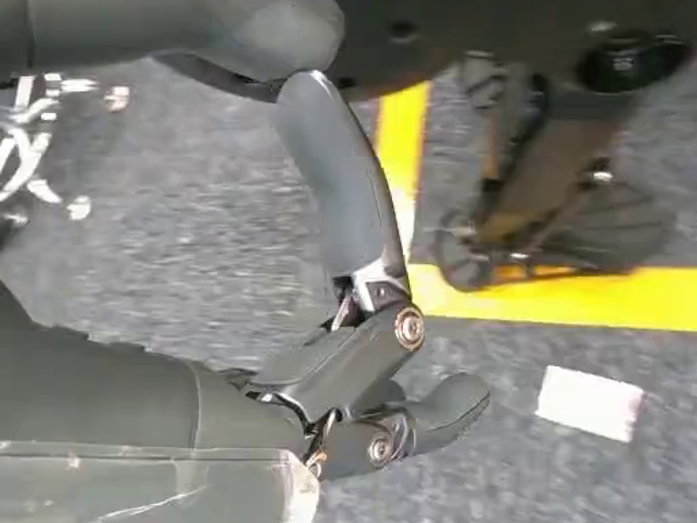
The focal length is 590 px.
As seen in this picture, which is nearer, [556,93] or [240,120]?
[556,93]

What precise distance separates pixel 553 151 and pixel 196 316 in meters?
0.634

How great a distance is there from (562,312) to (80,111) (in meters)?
0.916

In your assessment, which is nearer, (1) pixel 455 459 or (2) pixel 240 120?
(1) pixel 455 459

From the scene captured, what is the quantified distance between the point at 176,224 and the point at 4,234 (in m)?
0.441

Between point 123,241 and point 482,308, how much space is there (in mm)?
612

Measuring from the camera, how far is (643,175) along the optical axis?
613 mm

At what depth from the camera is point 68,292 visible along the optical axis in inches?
40.23

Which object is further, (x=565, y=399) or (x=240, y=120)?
(x=240, y=120)

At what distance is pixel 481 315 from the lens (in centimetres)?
67.3

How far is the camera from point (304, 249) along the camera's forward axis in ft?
2.629

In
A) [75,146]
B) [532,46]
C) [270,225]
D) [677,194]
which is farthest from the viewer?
[75,146]

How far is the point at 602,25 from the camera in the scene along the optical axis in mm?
243

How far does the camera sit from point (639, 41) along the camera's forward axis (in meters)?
0.257

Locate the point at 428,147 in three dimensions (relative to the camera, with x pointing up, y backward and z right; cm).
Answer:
(14.5, -76.1, 10.3)

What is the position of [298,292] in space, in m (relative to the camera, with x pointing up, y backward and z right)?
(-0.042, -0.792, -0.066)

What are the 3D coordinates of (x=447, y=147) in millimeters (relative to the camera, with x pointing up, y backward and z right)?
(143, -748, 125)

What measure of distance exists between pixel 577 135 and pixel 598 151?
36 mm

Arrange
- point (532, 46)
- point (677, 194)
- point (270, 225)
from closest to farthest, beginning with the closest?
1. point (532, 46)
2. point (677, 194)
3. point (270, 225)

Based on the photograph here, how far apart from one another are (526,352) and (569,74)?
0.415 meters

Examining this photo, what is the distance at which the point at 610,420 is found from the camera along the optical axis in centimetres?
58.0

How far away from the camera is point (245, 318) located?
829mm

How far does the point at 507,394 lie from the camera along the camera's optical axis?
63.9 cm
